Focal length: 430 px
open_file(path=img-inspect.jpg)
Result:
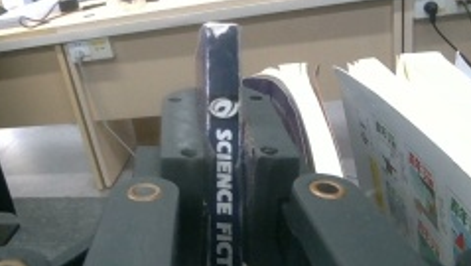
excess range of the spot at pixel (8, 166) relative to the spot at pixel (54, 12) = 43.4 cm
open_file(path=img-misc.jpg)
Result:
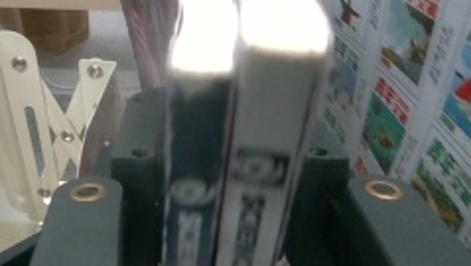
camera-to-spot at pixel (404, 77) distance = 13.8 cm
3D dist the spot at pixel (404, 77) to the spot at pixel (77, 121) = 21.1 cm
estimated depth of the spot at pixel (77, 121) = 27.9 cm
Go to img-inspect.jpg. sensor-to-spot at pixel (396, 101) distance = 20.2 cm
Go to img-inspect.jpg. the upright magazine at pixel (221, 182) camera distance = 8.8 cm
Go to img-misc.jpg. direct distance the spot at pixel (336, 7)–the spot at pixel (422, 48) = 5.3 cm
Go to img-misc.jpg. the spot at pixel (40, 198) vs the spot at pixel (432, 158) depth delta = 18.5 cm
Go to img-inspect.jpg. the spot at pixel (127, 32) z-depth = 147.8 cm
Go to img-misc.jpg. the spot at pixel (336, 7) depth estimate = 17.2 cm
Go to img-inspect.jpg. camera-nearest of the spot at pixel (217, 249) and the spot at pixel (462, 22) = the spot at pixel (217, 249)
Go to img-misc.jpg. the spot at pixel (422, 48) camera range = 12.7 cm
